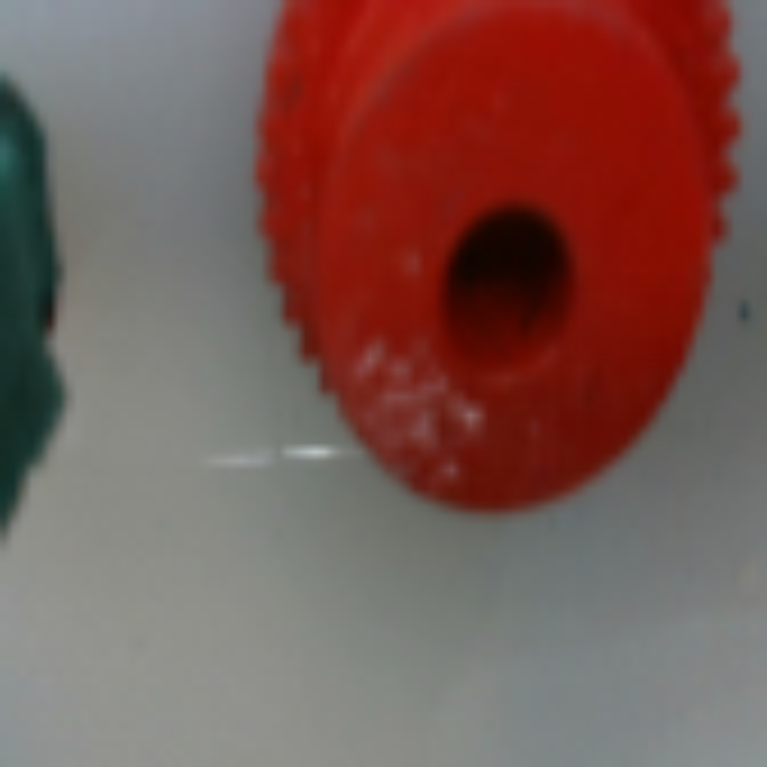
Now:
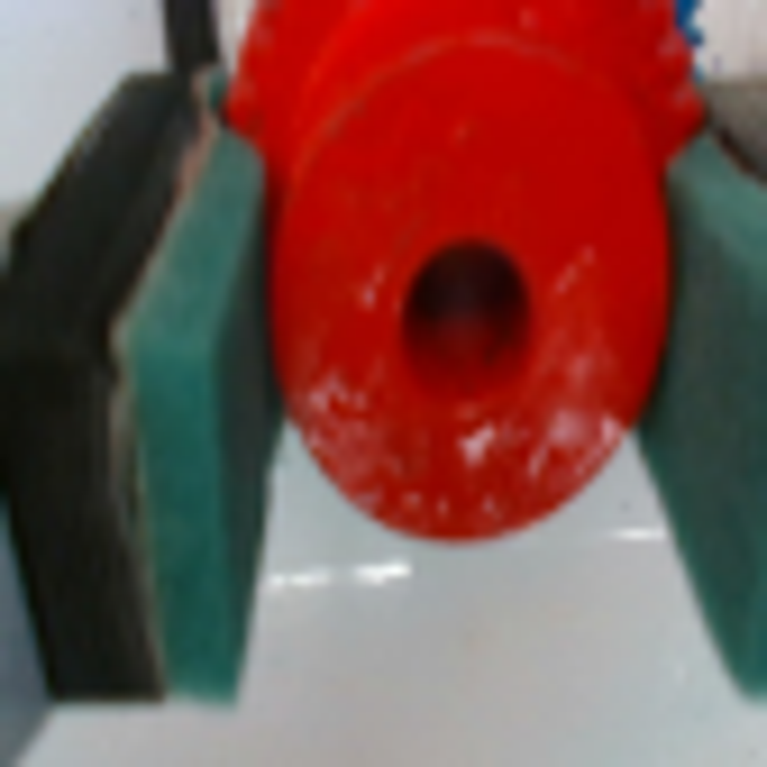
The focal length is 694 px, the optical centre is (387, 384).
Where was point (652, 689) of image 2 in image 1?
out of view
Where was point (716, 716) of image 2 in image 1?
out of view
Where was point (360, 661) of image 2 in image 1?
out of view
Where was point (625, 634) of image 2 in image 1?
out of view
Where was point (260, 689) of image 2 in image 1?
out of view
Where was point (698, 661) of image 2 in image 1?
out of view
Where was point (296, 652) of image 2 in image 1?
out of view
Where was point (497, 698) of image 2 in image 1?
out of view
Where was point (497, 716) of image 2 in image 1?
out of view
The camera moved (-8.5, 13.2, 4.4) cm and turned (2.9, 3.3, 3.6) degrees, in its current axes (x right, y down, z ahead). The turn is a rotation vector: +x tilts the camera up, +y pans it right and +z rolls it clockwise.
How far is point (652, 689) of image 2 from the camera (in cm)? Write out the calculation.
Match in image 1: out of view, so can't triangulate
Estimated depth: about 32.0 cm
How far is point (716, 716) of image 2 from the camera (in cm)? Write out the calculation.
Match in image 1: out of view, so can't triangulate
Estimated depth: about 32.7 cm
